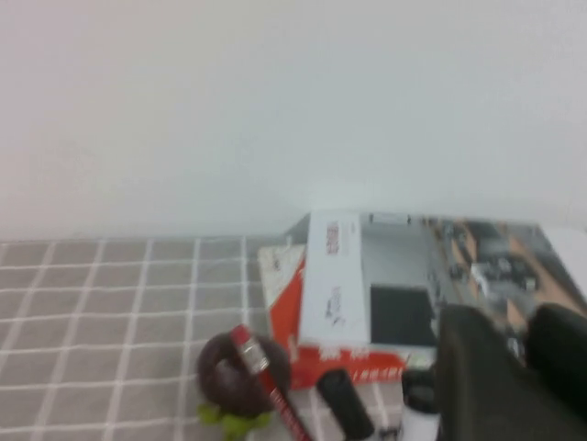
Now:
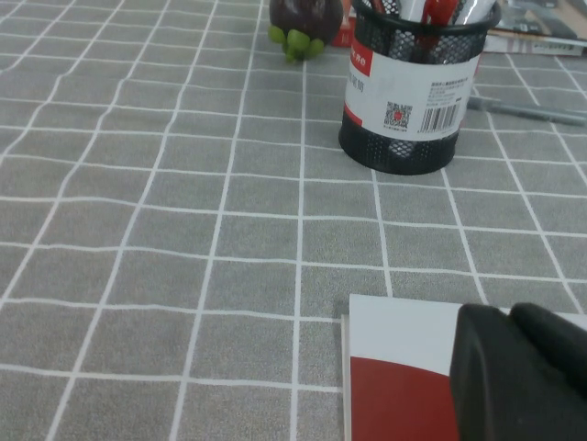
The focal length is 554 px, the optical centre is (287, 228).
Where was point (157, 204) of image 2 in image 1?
out of view
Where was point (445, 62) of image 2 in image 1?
out of view
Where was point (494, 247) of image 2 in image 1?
out of view
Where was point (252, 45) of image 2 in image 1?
[178, 407]
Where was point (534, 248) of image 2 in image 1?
out of view
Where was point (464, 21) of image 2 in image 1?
out of view
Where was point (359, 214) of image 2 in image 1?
out of view
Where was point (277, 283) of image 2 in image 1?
out of view
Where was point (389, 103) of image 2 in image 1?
out of view
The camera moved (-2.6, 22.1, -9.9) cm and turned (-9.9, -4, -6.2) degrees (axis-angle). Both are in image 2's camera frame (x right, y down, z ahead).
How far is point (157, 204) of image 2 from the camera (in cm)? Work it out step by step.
Same point in image 1: out of view, so can't triangulate
Estimated depth ≈ 34.1 cm
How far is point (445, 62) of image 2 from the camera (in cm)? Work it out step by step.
Same point in image 1: out of view, so can't triangulate
Estimated depth ≈ 32.6 cm
